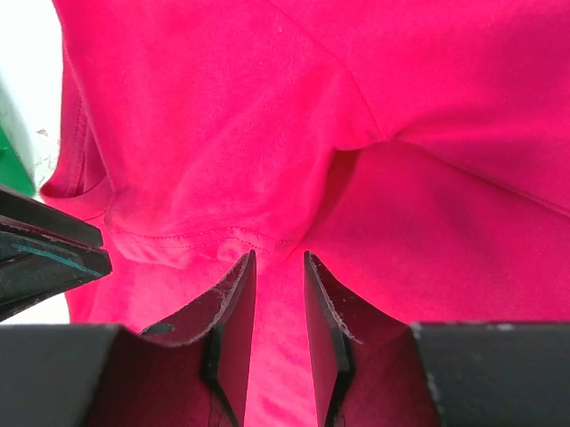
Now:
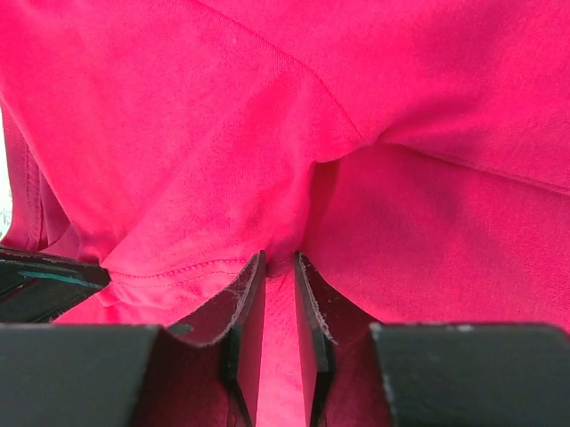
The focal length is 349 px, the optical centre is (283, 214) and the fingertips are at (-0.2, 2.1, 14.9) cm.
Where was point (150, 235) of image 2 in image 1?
[177, 198]
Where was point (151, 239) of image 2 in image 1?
[178, 202]
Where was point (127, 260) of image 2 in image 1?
[150, 220]
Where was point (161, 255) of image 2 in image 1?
[184, 218]
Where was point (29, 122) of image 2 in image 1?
[86, 79]
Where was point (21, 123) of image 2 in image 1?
[79, 79]
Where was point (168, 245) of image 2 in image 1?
[193, 210]
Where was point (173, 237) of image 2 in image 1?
[198, 203]
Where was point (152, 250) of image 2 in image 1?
[177, 212]
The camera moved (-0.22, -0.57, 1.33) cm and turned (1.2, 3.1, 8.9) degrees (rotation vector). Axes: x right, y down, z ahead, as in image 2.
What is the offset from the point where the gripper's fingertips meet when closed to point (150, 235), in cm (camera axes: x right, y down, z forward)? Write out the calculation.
Same point in image 1: (177, 198)
Lens distortion: small
With the camera's turn undone = (177, 198) rotated by (-1.2, -3.1, -8.9) degrees = (155, 223)
Shift in y = 223 − 235 = -12 px
Pixels from centre = 223 − 214 = 9 px
Depth = (focal length × move down − pixels from centre × move ahead) ÷ shift = (349 × (-0.57) − 9 × 1.33) ÷ (-12) = (-198.93 − 11.97) ÷ (-12) = -210.9 ÷ (-12) = 17.6 cm
Right of the camera = (x − centre x) × depth ÷ focal length = (150 − 283) × 17.6 ÷ 349 = -6.7 cm
Down from the camera = (y − centre y) × depth ÷ focal length = (235 − 214) × 17.6 ÷ 349 = 1.1 cm
Offset = (right, down, depth) − fingertips = (-6.7, 1.1, 17.6) − (-0.2, 2.1, 14.9) = (-6.5, -1.0, 2.7) cm
Between the fingers? no
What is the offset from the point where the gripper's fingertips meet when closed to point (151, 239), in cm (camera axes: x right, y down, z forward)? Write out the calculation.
Same point in image 1: (178, 202)
Lens distortion: small
With the camera's turn undone = (178, 202) rotated by (-1.2, -3.1, -8.9) degrees = (157, 227)
Shift in y = 227 − 239 = -12 px
Pixels from centre = 227 − 214 = 13 px
Depth = (focal length × move down − pixels from centre × move ahead) ÷ shift = (349 × (-0.57) − 13 × 1.33) ÷ (-12) = (-198.93 − 17.29) ÷ (-12) = -216.22 ÷ (-12) = 18.0 cm
Right of the camera = (x − centre x) × depth ÷ focal length = (151 − 283) × 18.0 ÷ 349 = -6.8 cm
Down from the camera = (y − centre y) × depth ÷ focal length = (239 − 214) × 18.0 ÷ 349 = 1.3 cm
Offset = (right, down, depth) − fingertips = (-6.8, 1.3, 18.0) − (-0.2, 2.1, 14.9) = (-6.6, -0.8, 3.1) cm
Between the fingers? no
